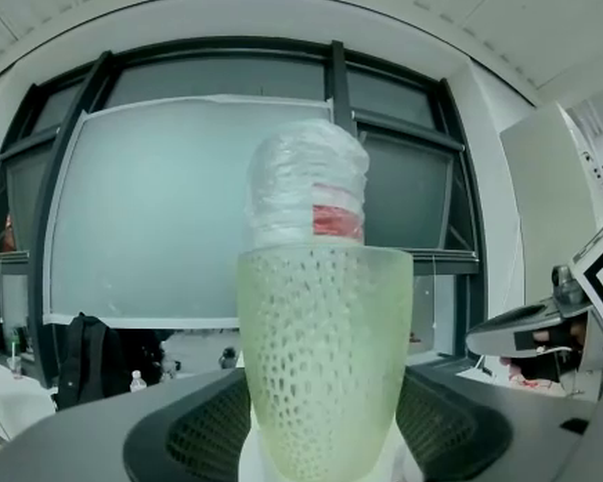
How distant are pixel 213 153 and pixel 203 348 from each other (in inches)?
38.51

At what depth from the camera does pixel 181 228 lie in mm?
916

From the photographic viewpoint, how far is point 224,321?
2.846 feet

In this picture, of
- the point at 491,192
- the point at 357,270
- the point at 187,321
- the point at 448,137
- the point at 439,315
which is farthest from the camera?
the point at 439,315

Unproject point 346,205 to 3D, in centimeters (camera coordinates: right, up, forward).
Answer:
(8.4, 6.9, 38.8)

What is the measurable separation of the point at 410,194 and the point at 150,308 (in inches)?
60.93

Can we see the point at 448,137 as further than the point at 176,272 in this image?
Yes

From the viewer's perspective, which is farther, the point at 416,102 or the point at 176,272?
the point at 416,102

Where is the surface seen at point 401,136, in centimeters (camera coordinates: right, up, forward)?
(58.6, 64.5, 111.8)

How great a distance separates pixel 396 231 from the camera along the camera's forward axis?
1160 mm

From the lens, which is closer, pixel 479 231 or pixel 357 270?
pixel 357 270

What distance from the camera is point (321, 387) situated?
2.31 inches

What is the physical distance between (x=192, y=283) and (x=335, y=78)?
1352 millimetres

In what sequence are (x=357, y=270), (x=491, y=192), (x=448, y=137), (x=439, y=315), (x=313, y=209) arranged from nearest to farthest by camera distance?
(x=357, y=270), (x=313, y=209), (x=491, y=192), (x=448, y=137), (x=439, y=315)

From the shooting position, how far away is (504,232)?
0.899 m

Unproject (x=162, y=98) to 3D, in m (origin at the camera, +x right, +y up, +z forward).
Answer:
(-0.833, 0.860, 1.027)

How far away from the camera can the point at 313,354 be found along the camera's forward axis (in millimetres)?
60

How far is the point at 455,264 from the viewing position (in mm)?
997

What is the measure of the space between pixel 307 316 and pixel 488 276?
1477mm

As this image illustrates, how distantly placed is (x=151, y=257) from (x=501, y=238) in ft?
6.098

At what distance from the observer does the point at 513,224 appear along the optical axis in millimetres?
837

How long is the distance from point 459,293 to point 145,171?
2000 mm

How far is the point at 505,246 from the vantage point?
2.901ft
